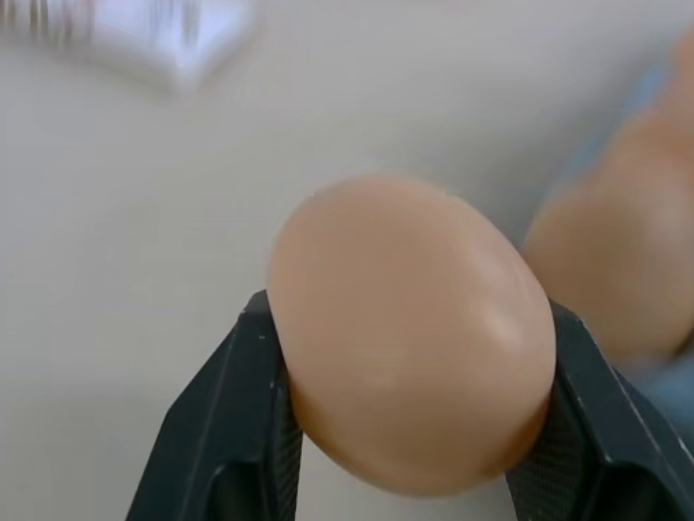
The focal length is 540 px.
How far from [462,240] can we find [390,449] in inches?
1.11

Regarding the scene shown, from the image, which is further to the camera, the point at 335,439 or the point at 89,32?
the point at 89,32

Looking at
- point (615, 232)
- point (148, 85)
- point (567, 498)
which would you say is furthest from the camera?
point (148, 85)

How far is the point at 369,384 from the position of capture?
6.5cm

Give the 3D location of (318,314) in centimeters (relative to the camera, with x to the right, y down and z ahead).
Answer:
(-0.4, 0.7, 6.9)

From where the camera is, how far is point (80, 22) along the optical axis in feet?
0.822

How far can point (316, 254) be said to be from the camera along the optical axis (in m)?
0.074

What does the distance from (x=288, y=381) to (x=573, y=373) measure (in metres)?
0.037

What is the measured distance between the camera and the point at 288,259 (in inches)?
3.00

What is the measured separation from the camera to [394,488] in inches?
2.68

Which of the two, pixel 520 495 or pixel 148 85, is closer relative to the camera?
pixel 520 495

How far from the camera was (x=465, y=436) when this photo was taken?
64 mm

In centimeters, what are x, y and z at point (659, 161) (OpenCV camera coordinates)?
(7.2, -2.3, 12.3)

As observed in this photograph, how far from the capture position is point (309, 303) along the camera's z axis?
0.071 meters

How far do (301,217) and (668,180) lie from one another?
3.51 inches

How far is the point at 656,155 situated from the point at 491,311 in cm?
8.6

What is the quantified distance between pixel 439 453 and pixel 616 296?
6.5cm

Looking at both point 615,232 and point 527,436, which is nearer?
point 527,436

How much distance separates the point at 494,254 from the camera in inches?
2.86

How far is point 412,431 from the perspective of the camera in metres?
0.064

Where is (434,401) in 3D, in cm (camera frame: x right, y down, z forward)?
(1.0, 1.6, 6.3)

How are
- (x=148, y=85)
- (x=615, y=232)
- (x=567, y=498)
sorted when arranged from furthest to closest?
(x=148, y=85) > (x=615, y=232) > (x=567, y=498)
